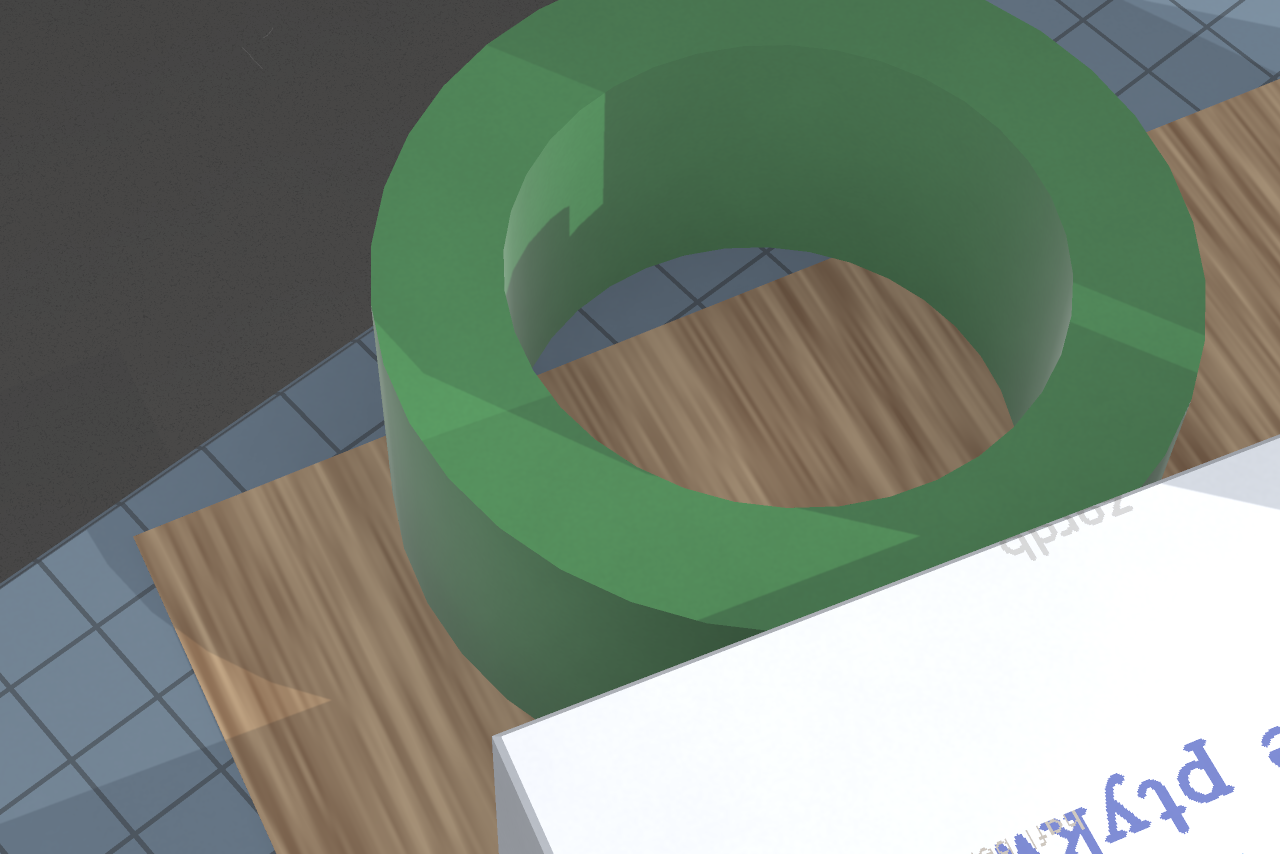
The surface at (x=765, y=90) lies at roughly 0.368 m from the camera.
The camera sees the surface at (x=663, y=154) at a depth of 0.375 m.
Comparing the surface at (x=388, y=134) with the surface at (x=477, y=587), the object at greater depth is the surface at (x=388, y=134).
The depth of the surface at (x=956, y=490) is 0.321 m.
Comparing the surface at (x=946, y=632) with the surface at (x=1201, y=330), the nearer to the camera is the surface at (x=946, y=632).
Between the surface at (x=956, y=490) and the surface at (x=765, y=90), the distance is 0.077 m.
